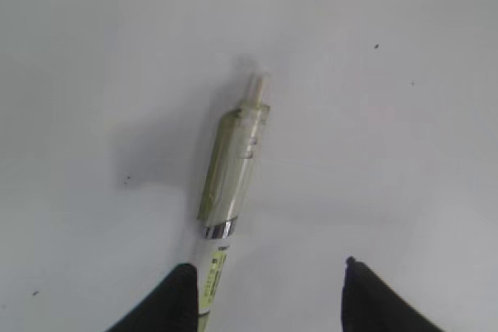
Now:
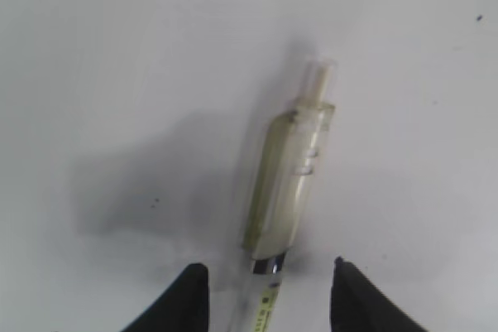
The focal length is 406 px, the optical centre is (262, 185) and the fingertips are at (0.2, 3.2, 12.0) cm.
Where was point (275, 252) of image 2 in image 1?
[223, 220]
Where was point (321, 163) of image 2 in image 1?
[260, 149]
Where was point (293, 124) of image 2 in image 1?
[237, 119]
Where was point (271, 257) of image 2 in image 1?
[221, 224]
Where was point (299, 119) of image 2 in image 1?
[242, 115]
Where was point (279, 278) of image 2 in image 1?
[228, 242]
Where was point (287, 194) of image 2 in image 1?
[233, 173]
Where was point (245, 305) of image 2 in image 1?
[197, 265]
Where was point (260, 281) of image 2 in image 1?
[210, 245]
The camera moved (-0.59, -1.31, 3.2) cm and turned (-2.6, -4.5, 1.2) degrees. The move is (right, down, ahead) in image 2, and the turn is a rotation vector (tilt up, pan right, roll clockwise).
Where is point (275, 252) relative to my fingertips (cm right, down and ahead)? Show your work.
Same point in image 1: (223, 220)
Lens distortion: small
Corrected for the turn = (223, 220) rotated by (2.6, 4.5, -1.2) degrees = (256, 202)
Disparity in y = 202 − 252 = -50 px
Pixels from centre = 202 − 185 = 17 px
Depth = (focal length × move down − pixels from centre × move ahead) ÷ disparity = (406 × (-1.31) − 17 × 3.2) ÷ (-50) = (-531.86 − 54.4) ÷ (-50) = -586.26 ÷ (-50) = 11.7 cm
Right of the camera = (x − centre x) × depth ÷ focal length = (275 − 262) × 11.7 ÷ 406 = 0.4 cm
Down from the camera = (y − centre y) × depth ÷ focal length = (252 − 185) × 11.7 ÷ 406 = 1.9 cm
From the fingertips = (right, down, depth) − fingertips = (0.4, 1.9, 11.7) − (0.2, 3.2, 12.0) = (0.2, -1.3, -0.3) cm
Between the fingers? maybe
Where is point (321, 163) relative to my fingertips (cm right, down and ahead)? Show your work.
Same point in image 1: (260, 149)
Lens distortion: small
Corrected for the turn = (260, 149) rotated by (2.6, 4.5, -1.2) degrees = (291, 130)
Disparity in y = 130 − 163 = -33 px
Pixels from centre = 130 − 185 = -55 px
Depth = (focal length × move down − pixels from centre × move ahead) ÷ disparity = (406 × (-1.31) − (-55) × 3.2) ÷ (-33) = (-531.86 − (-176)) ÷ (-33) = -355.86 ÷ (-33) = 10.8 cm
Right of the camera = (x − centre x) × depth ÷ focal length = (321 − 262) × 10.8 ÷ 406 = 1.6 cm
Down from the camera = (y − centre y) × depth ÷ focal length = (163 − 185) × 10.8 ÷ 406 = -0.6 cm
From the fingertips = (right, down, depth) − fingertips = (1.6, -0.6, 10.8) − (0.2, 3.2, 12.0) = (1.4, -3.8, -1.2) cm
Between the fingers? no
